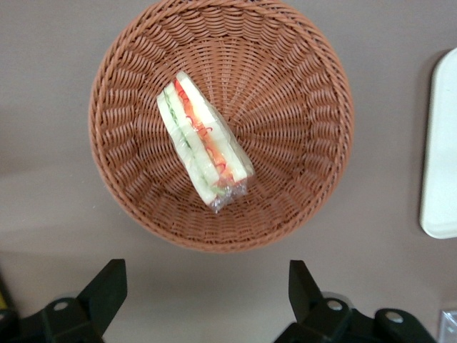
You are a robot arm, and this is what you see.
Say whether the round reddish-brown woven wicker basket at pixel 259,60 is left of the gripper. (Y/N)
N
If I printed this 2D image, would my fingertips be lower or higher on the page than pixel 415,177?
lower
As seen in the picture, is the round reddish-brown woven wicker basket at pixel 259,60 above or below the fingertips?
above
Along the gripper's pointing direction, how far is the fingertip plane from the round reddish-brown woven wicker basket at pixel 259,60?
7.2 in
